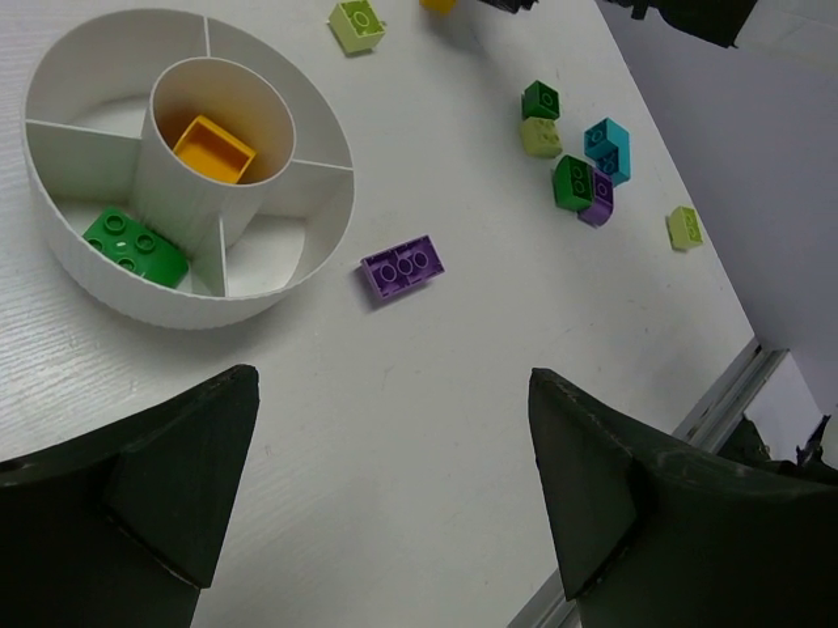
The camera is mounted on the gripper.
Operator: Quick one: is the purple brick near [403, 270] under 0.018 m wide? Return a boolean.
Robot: False
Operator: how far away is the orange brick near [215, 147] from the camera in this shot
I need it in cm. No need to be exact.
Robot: Roughly 26 cm.
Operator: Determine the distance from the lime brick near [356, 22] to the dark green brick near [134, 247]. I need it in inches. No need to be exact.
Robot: Roughly 11 in.
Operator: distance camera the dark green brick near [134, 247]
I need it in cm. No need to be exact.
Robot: Roughly 26 cm.
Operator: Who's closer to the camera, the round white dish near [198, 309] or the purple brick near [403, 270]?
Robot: The round white dish.
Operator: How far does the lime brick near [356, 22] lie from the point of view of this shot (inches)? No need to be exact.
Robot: Roughly 16 in.
